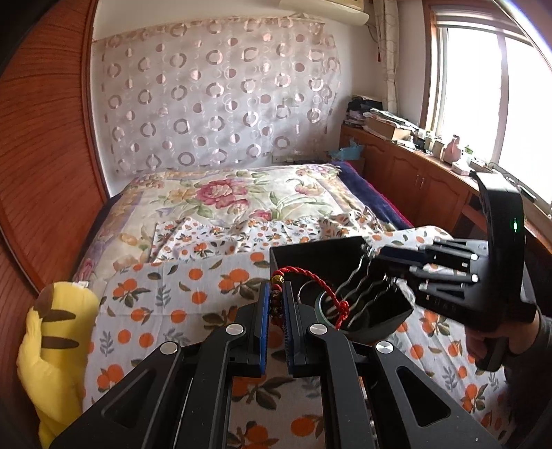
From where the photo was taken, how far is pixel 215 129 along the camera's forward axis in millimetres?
1778

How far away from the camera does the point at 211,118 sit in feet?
5.593

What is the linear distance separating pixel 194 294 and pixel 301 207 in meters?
0.770

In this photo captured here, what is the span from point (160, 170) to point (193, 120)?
22.60 inches

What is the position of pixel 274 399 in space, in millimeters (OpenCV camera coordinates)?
(-1, 166, 152)

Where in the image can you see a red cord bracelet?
(311, 280)

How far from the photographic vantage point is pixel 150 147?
165.3cm

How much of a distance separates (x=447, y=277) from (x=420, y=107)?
2.086m

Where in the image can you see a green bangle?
(321,306)

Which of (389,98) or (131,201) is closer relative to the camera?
(131,201)

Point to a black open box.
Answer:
[311,254]

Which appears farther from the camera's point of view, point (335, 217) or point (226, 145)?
point (226, 145)

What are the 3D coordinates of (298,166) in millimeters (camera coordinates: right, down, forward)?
(150, -389, 1389)

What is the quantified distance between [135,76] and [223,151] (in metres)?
1.181

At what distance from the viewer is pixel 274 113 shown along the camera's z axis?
6.032ft

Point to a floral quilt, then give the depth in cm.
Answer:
(224, 196), 103.1 cm

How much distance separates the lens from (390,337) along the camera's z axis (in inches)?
8.03

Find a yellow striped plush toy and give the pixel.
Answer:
(51, 346)

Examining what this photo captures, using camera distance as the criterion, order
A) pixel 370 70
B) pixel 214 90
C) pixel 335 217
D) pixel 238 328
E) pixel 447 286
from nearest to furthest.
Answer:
1. pixel 238 328
2. pixel 447 286
3. pixel 335 217
4. pixel 214 90
5. pixel 370 70

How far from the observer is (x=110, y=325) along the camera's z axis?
0.192m

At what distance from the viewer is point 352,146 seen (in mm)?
1767

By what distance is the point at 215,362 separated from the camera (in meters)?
0.058
